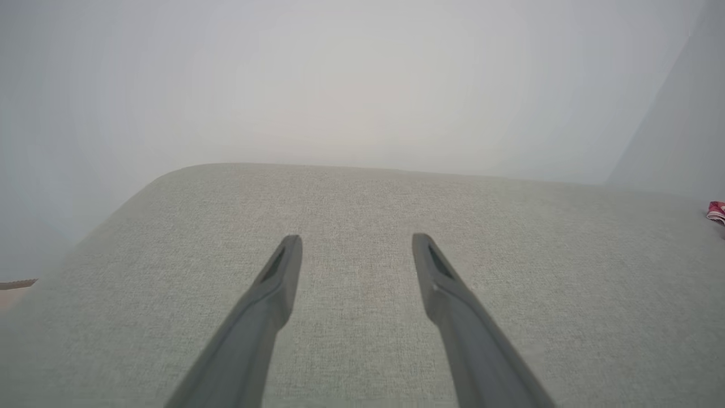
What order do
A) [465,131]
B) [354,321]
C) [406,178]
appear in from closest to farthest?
[354,321] → [406,178] → [465,131]

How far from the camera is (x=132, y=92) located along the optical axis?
1.702 ft

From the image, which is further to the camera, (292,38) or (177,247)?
(292,38)

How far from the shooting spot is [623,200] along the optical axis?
1.434ft

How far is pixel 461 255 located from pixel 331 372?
16.7cm

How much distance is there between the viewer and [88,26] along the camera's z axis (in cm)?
44.9

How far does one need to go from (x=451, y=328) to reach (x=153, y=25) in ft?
2.094

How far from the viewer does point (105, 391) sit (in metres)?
0.172

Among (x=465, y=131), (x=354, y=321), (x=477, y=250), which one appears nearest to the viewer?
(x=354, y=321)

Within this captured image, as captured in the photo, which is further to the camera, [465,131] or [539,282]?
[465,131]

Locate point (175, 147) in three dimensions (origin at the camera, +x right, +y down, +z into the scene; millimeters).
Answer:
(-395, -104, 586)

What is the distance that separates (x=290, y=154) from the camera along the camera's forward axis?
24.09 inches

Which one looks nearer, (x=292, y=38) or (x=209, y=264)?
(x=209, y=264)

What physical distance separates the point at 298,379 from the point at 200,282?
12.7cm

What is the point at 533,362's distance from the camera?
0.202 m

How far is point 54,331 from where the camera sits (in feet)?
0.669

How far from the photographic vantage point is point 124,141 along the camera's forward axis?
573mm

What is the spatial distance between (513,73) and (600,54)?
0.188 m

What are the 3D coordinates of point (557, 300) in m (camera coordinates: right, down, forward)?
(0.177, 0.095, 0.247)

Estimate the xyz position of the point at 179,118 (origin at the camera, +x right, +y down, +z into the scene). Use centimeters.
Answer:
(-36.6, -15.7, 55.3)

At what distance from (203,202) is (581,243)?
1.524 feet

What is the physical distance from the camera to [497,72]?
557mm

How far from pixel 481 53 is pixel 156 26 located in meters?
0.590
